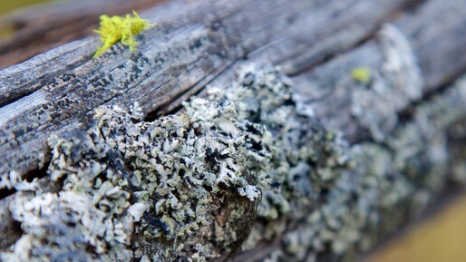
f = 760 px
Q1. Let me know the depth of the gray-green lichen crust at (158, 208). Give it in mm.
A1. 154

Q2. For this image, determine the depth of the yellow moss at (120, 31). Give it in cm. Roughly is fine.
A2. 16

